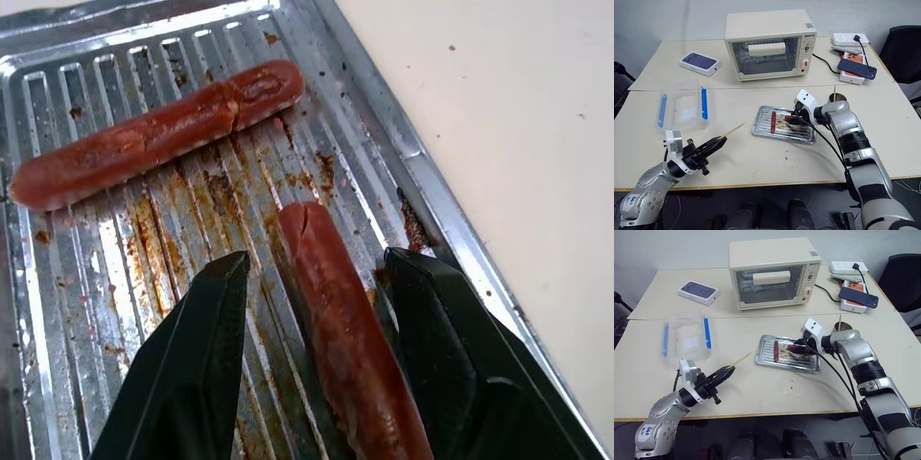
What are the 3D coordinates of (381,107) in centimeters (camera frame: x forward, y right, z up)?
(14.9, 3.2, 4.7)

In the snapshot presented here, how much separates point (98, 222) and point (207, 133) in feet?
0.16

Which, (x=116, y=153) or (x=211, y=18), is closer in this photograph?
(x=116, y=153)

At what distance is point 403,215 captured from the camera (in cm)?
13.1

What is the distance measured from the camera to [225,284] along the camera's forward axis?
0.08 metres

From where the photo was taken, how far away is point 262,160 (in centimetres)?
14.4

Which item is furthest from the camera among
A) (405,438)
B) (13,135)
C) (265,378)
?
(13,135)

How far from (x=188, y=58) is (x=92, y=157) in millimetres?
66

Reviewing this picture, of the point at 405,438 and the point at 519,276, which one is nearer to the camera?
the point at 405,438

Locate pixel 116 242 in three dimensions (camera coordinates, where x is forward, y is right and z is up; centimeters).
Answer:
(13.0, -6.4, -0.5)

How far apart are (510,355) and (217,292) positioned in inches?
2.06

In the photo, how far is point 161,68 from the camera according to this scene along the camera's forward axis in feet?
0.52

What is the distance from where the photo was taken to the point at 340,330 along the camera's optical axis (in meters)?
0.10

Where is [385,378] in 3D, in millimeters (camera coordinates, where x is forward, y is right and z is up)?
(95, 21, -38)

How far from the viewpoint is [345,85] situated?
155 mm

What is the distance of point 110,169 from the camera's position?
0.12 m

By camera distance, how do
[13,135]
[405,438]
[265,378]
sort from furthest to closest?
[13,135] → [265,378] → [405,438]

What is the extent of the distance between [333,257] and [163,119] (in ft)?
0.24

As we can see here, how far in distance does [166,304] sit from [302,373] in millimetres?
49

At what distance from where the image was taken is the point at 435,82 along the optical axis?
155mm

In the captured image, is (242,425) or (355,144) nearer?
(242,425)

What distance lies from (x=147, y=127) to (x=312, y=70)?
73mm

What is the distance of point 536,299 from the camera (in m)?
0.12
